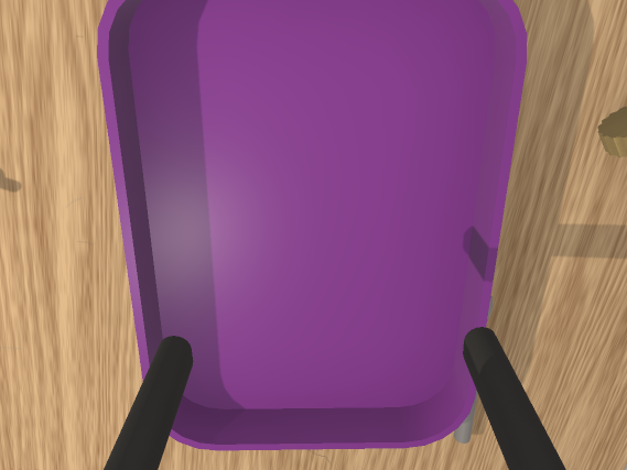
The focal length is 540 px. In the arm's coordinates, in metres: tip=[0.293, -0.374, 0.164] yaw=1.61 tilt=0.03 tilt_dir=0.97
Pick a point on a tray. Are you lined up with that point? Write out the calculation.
Tray: at (312, 190)
Going straight down, the gripper lands at: (319, 228)
Offset right in the image ≈ -0.002 m
Offset up in the image ≈ 0.018 m
Image right, in the arm's axes = (cos(yaw), sin(yaw)) = (cos(1.61), sin(1.61)) = (-0.039, 0.999)
Image up, in the arm's axes = (-sin(yaw), cos(yaw)) = (-0.999, -0.039)
Move = offset right * image right + offset up * image up = -0.002 * (-0.039, 0.999) + 0.018 * (-0.999, -0.039) = (-0.018, -0.003) m
Target = tip + move = (0.293, -0.374) + (-0.018, -0.003) = (0.275, -0.377) m
Length of the move = sqrt((-0.018)^2 + (-0.003)^2) = 0.018 m
Lined up (within 0.02 m)? 0.018 < 0.02, so yes
